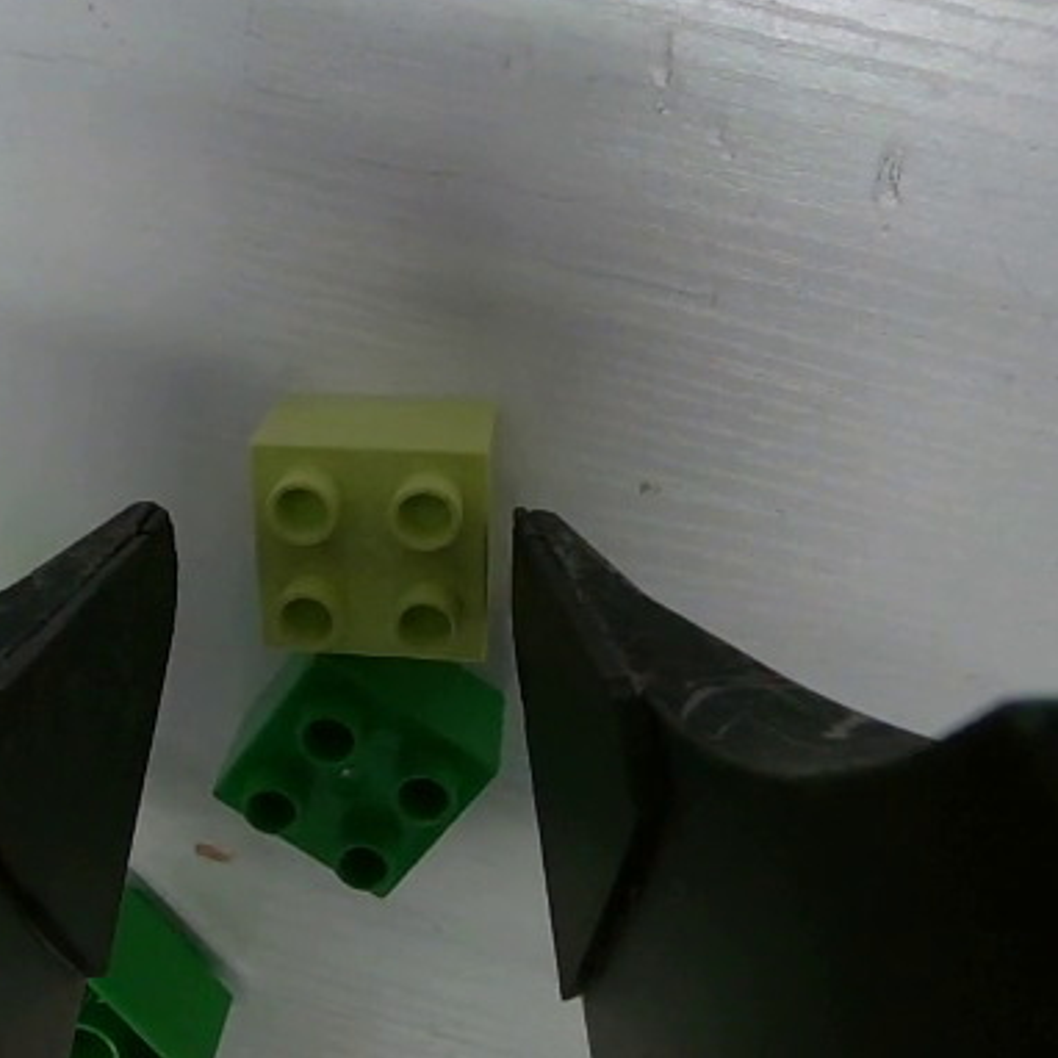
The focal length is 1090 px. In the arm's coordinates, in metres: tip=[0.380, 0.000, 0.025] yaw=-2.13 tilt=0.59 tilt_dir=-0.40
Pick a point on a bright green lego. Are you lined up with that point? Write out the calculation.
Bright green lego: at (358, 768)
Going straight down, the gripper lands at: (338, 534)
Offset right in the image ≈ 0.003 m
Offset up in the image ≈ -0.035 m
Image right, in the arm's axes = (cos(yaw), sin(yaw)) = (cos(-2.13), sin(-2.13)) = (-0.531, -0.848)
Image up, in the arm's axes = (-sin(yaw), cos(yaw)) = (0.848, -0.531)
Move = offset right · image right + offset up · image up = 0.003 · (-0.531, -0.848) + (-0.035) · (0.848, -0.531) = (-0.031, 0.016) m
Target = tip + move = (0.380, 0.000) + (-0.031, 0.016) = (0.349, 0.016) m
Distance to move = √((-0.031)² + 0.016²) = 0.035 m
Lined up (within 0.02 m)? 0.035 ≥ 0.02, so no
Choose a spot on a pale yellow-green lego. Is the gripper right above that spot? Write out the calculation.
Pale yellow-green lego: at (375, 524)
Going straight down, the gripper lands at: (338, 534)
Offset right in the image ≈ 0.005 m
Offset up in the image ≈ 0.005 m
Image right, in the arm's axes = (cos(yaw), sin(yaw)) = (cos(-2.13), sin(-2.13)) = (-0.531, -0.848)
Image up, in the arm's axes = (-sin(yaw), cos(yaw)) = (0.848, -0.531)
Move = offset right · image right + offset up · image up = 0.005 · (-0.531, -0.848) + 0.005 · (0.848, -0.531) = (0.002, -0.007) m
Target = tip + move = (0.380, 0.000) + (0.002, -0.007) = (0.382, -0.007) m
Distance to move = √(0.002² + (-0.007)²) = 0.007 m
Lined up (within 0.02 m)? 0.007 < 0.02, so yes
